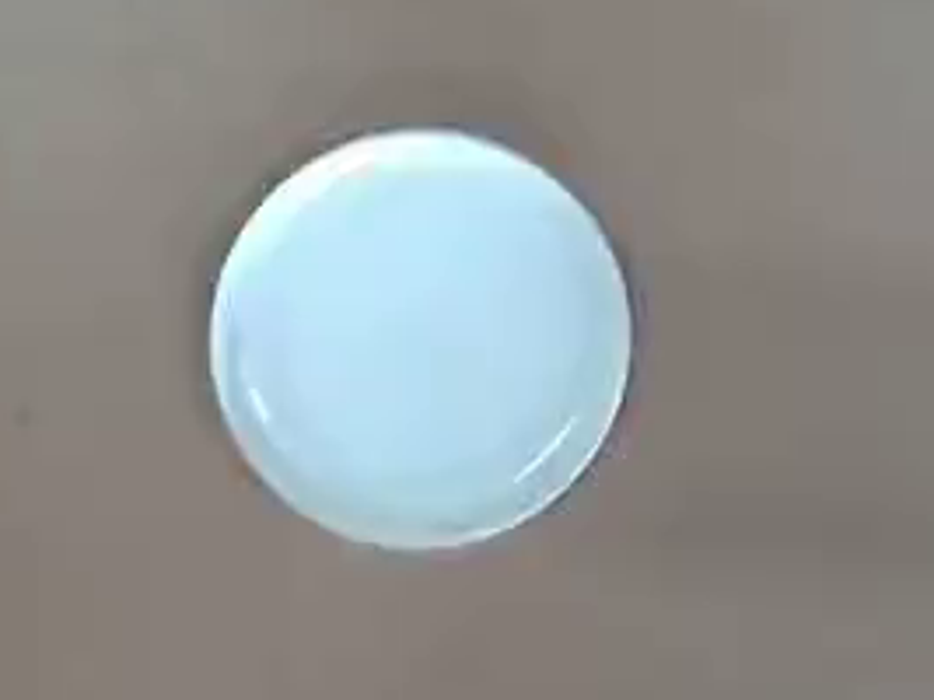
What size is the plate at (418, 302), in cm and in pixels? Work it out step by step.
True size ≈ 18.6 cm
Opposite edges: (211, 339), (631, 339)
Size in the image = 631 - 211 = 420 px
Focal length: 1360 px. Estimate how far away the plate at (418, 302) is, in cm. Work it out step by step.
Distance from the camera = focal length · true size / size in the image = 1360 · 18.6 / 420 = 60.2 cm
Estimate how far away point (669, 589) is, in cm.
65.3
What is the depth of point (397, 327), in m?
0.607
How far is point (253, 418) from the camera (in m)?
0.614
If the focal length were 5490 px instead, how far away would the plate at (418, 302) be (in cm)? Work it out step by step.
Distance from the camera = focal length · true size / size in the image = 5490 · 18.6 / 420 = 243.1 cm
